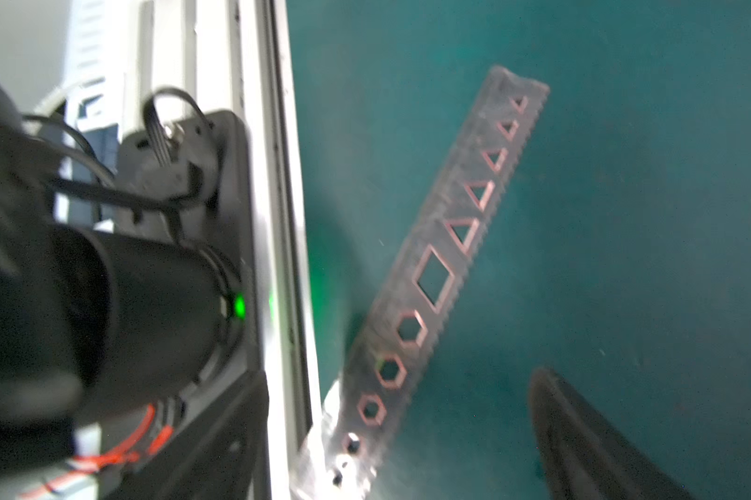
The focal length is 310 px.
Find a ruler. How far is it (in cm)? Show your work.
Position in the image: (367, 399)
Edge pixels: (388, 276), (452, 306)
Size in the image = sqrt((452 - 388)**2 + (306 - 276)**2) = 71 px
Physical size ~ 3.4 cm
Distance from the camera = focal length * physical size / size in the image = 310 * 3.4 / 71 = 14.8 cm
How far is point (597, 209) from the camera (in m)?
0.154
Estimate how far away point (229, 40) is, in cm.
20.3
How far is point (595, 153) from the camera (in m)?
0.161
